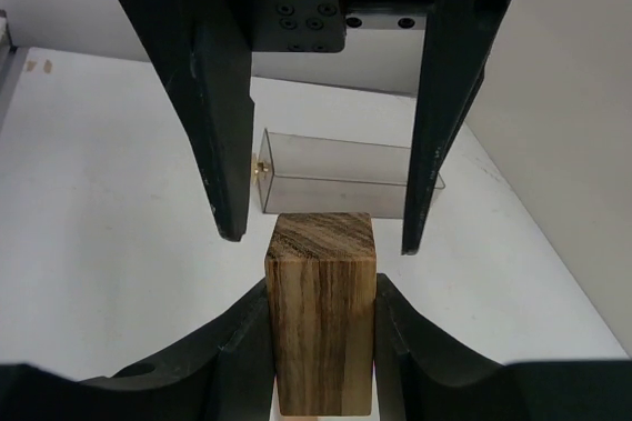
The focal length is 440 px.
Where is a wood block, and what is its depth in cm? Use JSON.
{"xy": [321, 259], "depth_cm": 11.7}
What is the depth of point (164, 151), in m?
0.532
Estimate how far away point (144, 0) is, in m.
0.116
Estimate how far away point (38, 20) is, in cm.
64.5
